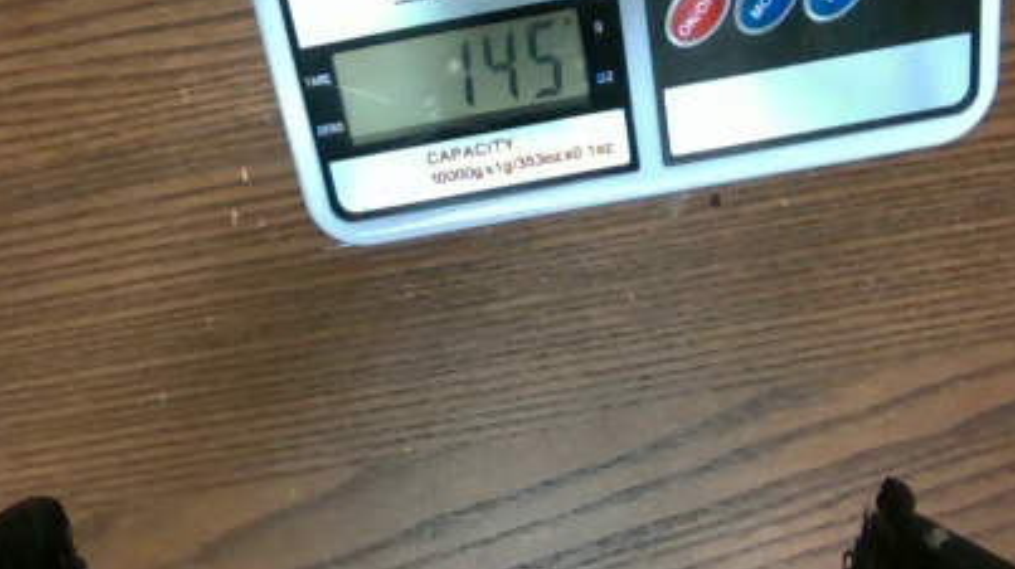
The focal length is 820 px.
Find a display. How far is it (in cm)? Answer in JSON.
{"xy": [444, 79], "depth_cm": 17.3}
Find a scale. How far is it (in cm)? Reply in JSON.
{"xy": [613, 3], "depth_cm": 16.8}
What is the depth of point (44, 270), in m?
0.202
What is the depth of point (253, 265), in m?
0.201
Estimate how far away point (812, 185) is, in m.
0.195
